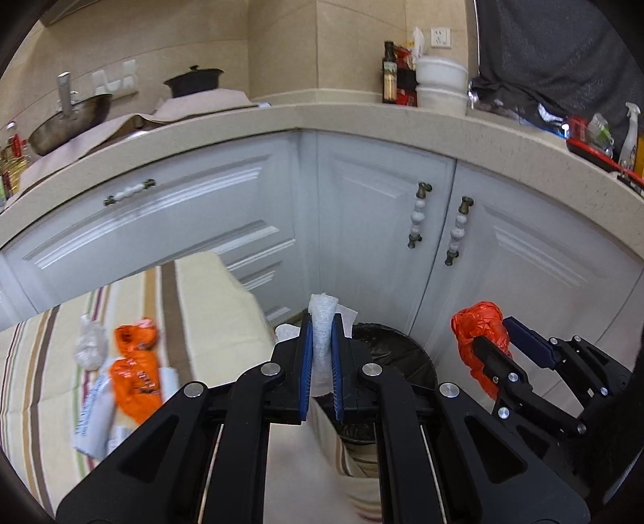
Operator: What's the depth to the orange wrapper located at <133, 375>?
[A] 23 centimetres
[B] 16 centimetres
Robot: [B] 16 centimetres
Operator: Which lies at a shorter distance from the camera: the red plastic bag located at <481, 322> or the striped worktop located at <209, 306>?
[A] the striped worktop
[B] the red plastic bag
Robot: [B] the red plastic bag
Operator: Figure out whether the white crumpled tissue located at <322, 322> or the point at <198, 160> is nearer the camera.
[A] the point at <198, 160>
[B] the white crumpled tissue located at <322, 322>
Robot: [B] the white crumpled tissue located at <322, 322>
Operator: How far away from the viewer does the point at <220, 114> sit?
[A] 72 centimetres
[B] 40 centimetres
Robot: [B] 40 centimetres
Operator: Looking at this photo, is the point at <455, 321> or the point at <451, 263> farther from where the picture was taken?
[A] the point at <451, 263>
[B] the point at <455, 321>
Robot: [A] the point at <451, 263>
Operator: How far is the point at <509, 384> from where the picture was taken?
[A] 91 centimetres
[B] 20 centimetres
[C] 10 centimetres
[D] 43 centimetres
Robot: [C] 10 centimetres
Operator: what is distance of the point at <246, 54> to the camera
[A] 40 centimetres
[B] 77 centimetres
Robot: [B] 77 centimetres
